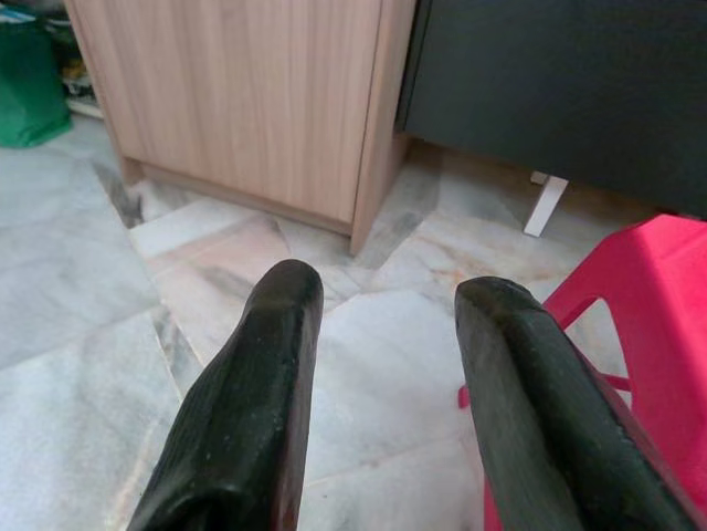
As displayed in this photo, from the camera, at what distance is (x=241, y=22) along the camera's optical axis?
710 mm

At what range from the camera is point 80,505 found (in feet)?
1.985

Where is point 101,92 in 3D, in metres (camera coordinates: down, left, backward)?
(-0.351, 0.510, -0.897)

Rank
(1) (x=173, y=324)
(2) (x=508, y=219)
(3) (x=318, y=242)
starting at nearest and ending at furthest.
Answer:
(1) (x=173, y=324) < (3) (x=318, y=242) < (2) (x=508, y=219)

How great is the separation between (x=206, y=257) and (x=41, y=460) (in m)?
0.438

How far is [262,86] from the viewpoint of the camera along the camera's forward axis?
30.58 inches

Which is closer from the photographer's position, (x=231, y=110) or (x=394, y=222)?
(x=231, y=110)

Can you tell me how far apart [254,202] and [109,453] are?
564 mm

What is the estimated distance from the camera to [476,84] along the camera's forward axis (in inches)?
32.40

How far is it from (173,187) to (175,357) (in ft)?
1.554

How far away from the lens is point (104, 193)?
102.9 centimetres

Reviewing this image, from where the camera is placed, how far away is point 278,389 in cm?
6.1

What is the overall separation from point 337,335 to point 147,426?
0.342 metres

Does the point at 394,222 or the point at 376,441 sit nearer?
the point at 376,441

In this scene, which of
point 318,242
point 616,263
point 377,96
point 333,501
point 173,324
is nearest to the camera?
point 616,263

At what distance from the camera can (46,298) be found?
82.3 centimetres

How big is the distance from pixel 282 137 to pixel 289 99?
0.263ft

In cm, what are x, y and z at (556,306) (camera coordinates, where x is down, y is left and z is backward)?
(4.8, -24.6, -55.1)

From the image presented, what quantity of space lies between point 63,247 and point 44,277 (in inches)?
3.17

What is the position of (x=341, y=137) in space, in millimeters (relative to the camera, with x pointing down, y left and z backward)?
(-229, 24, -794)

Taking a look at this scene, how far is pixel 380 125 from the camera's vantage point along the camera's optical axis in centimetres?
80.6

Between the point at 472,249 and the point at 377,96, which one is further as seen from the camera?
the point at 472,249

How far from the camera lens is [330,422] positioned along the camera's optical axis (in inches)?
28.46
